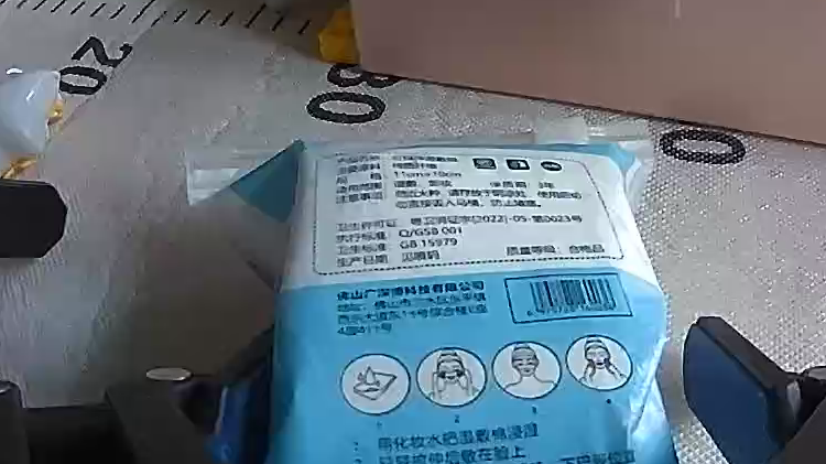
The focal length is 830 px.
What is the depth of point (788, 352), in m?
0.164
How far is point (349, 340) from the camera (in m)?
0.107
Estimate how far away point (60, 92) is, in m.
0.226
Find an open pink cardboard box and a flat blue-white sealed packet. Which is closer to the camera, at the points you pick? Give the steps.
Open pink cardboard box: pixel (707, 12), depth ≈ 20.0 cm
Flat blue-white sealed packet: pixel (465, 343), depth ≈ 10.8 cm
Depths: 10.8 < 20.0
Closer to the camera: flat blue-white sealed packet
